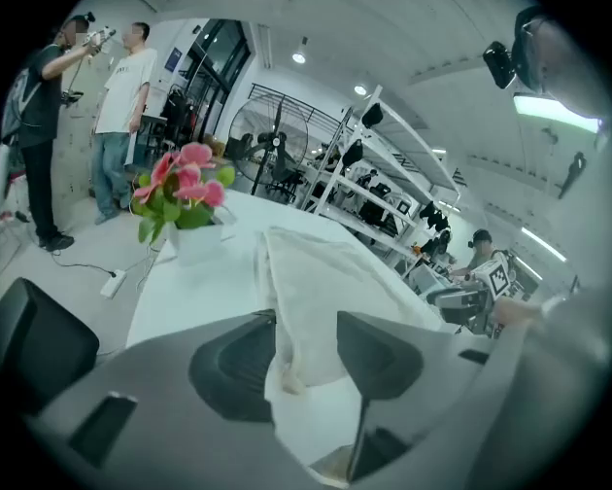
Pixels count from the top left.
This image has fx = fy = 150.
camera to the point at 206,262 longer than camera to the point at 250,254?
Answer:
No.
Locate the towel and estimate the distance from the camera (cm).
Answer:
316,279, 29.3 cm
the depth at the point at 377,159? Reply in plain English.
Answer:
Somewhere near 147.0 cm.
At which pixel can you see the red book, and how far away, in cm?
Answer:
I can't see the red book here.
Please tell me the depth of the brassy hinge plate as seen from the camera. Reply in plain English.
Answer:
This photo doesn't show any brassy hinge plate.
